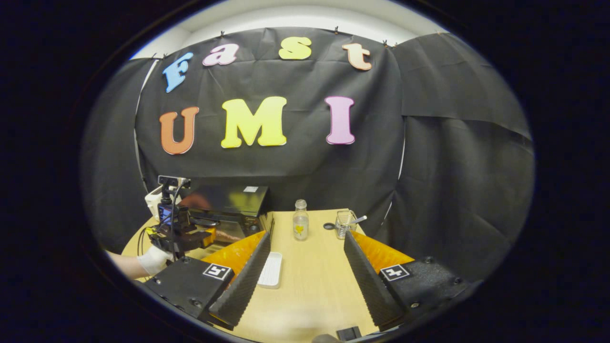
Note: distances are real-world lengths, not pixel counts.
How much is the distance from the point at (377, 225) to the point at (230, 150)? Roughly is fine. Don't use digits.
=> one hundred twelve centimetres
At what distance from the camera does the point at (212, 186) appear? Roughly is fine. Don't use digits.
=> sixty-one centimetres
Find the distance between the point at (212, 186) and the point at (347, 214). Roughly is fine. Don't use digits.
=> sixty-two centimetres
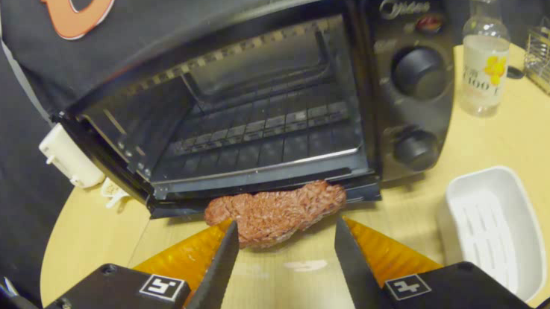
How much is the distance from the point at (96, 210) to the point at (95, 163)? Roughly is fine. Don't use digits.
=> twenty-seven centimetres
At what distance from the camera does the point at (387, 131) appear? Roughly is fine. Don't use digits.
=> sixteen centimetres
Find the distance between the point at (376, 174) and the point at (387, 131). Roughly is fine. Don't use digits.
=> six centimetres
